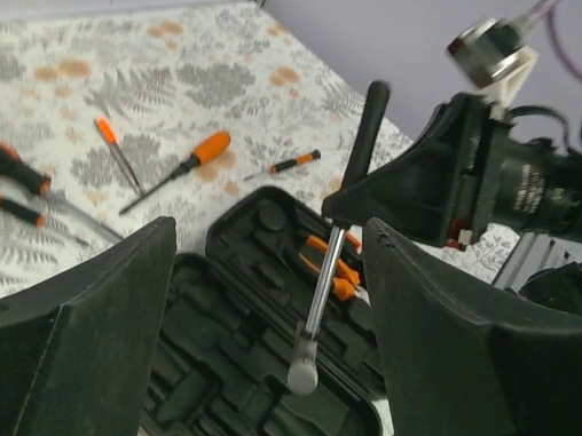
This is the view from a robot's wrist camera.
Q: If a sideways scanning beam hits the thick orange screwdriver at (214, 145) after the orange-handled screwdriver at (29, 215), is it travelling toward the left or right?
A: right
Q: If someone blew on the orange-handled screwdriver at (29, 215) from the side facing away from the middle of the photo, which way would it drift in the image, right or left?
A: right
